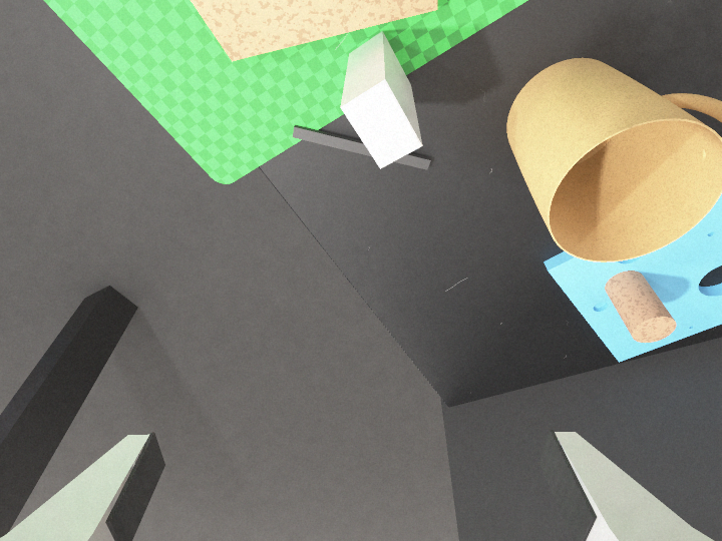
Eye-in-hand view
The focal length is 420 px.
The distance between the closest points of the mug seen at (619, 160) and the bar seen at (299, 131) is 6.6 centimetres.
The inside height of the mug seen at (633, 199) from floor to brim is 12.0 centimetres.
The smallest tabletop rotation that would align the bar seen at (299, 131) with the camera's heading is 78°.
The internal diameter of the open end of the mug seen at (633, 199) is 9.7 centimetres.
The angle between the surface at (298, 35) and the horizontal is 33°.
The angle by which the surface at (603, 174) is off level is 87°.
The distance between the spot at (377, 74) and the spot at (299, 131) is 13.1 centimetres.
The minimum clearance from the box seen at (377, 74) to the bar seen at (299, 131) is 3.4 centimetres.
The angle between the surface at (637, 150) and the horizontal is 88°.
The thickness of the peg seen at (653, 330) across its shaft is 3.8 centimetres.
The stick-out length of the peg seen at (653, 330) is 6.4 centimetres.
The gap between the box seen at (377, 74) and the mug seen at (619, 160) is 8.1 centimetres.
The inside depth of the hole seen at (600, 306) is 0.5 centimetres.
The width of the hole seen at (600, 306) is 1.5 centimetres.
